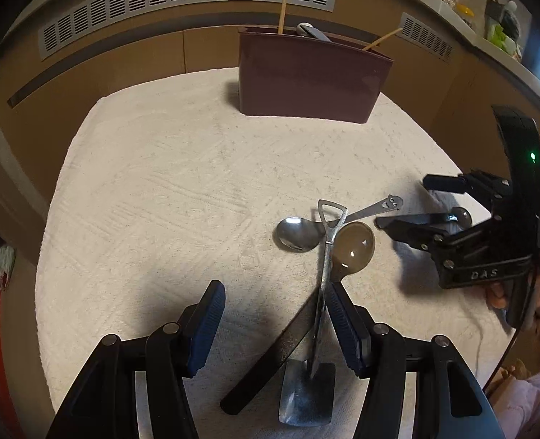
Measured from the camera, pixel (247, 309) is 0.126 metres away.
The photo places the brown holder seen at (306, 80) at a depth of 0.212 metres.
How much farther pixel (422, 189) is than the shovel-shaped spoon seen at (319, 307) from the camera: 0.080 metres.
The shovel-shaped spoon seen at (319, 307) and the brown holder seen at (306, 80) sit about 0.228 metres from each other.
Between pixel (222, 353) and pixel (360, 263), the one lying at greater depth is pixel (360, 263).
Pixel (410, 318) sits 0.127 metres from the camera.
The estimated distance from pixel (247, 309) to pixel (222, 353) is 0.032 metres.
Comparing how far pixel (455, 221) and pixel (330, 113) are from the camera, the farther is pixel (330, 113).
